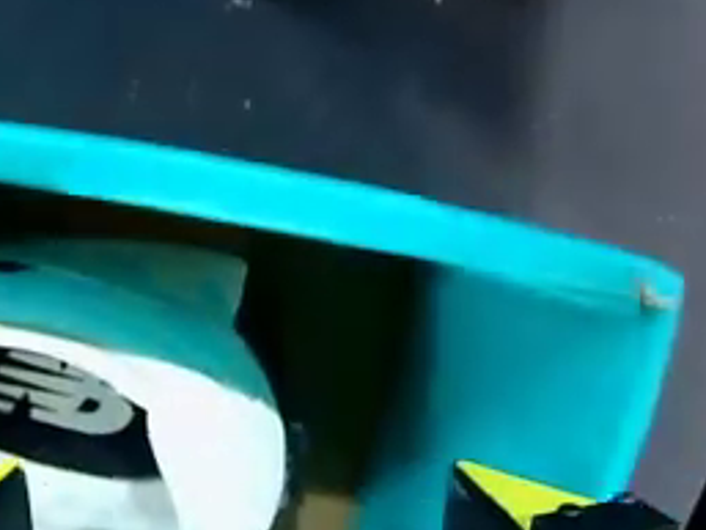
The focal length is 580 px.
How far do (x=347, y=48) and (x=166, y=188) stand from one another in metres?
0.157

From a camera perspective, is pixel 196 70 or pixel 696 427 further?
pixel 696 427

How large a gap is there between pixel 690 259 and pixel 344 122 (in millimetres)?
197

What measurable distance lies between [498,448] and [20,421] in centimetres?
14.5

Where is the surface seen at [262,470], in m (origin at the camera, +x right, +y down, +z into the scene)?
(-0.021, 0.052, 0.139)

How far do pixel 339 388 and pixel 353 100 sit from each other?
0.114m

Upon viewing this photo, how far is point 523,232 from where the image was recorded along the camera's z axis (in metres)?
0.093

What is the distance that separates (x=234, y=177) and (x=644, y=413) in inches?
3.54

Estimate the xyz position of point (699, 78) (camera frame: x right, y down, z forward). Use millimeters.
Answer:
(188, -94, 257)

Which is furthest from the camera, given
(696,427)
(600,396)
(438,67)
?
(696,427)

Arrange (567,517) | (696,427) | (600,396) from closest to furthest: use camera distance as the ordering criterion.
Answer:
(567,517) → (600,396) → (696,427)

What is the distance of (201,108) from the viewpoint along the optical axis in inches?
8.16

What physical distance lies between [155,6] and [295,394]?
0.533ft

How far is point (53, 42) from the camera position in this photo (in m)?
0.190

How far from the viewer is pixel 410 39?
0.221m

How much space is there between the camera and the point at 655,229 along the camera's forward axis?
262mm

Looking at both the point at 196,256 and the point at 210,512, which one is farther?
the point at 196,256

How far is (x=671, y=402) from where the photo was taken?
0.284m

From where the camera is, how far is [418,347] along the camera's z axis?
8.65 inches

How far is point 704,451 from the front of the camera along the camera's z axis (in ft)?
0.986

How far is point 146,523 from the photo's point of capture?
5.89 inches

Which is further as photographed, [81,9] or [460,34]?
[460,34]

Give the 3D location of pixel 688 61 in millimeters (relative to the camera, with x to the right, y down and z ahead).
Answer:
(180, -101, 254)
